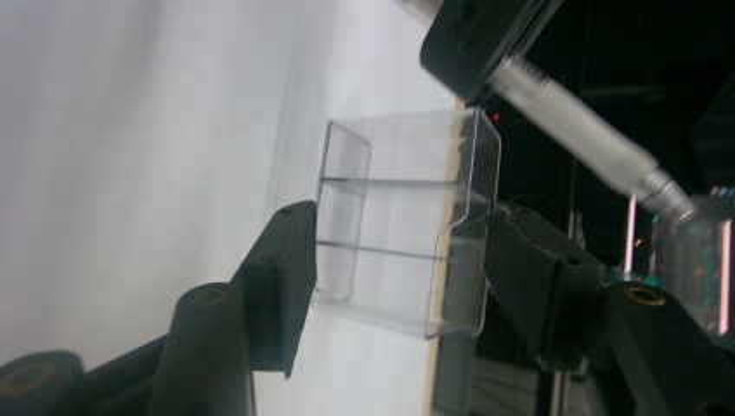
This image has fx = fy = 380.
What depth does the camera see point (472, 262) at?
242 millimetres
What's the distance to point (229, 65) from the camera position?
185 millimetres
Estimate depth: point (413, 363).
397 millimetres
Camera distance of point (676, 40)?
1554 millimetres
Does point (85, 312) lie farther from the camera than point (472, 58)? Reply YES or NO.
YES
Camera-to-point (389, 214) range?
215 millimetres
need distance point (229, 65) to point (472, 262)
181 millimetres
